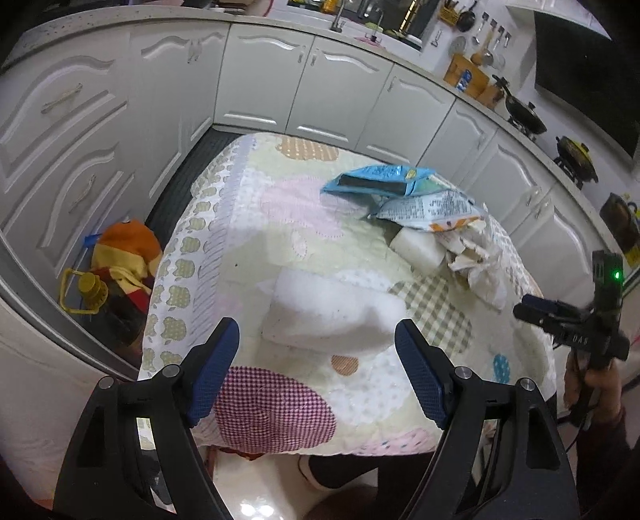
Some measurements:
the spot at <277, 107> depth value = 1227 mm
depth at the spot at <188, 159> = 1049 mm
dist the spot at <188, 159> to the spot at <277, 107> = 595 mm
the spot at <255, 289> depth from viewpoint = 197 mm
